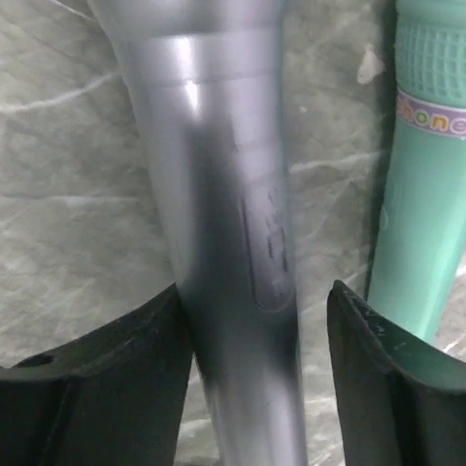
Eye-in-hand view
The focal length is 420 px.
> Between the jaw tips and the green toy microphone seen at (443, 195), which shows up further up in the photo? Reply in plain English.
The green toy microphone seen at (443, 195) is further up in the photo.
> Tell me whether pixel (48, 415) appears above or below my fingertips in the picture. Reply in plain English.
Pixel (48, 415) appears below the fingertips in the picture.
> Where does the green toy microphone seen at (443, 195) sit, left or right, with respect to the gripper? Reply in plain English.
The answer is right.
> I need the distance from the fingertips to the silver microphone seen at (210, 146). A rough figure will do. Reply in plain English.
I estimate 3 inches.
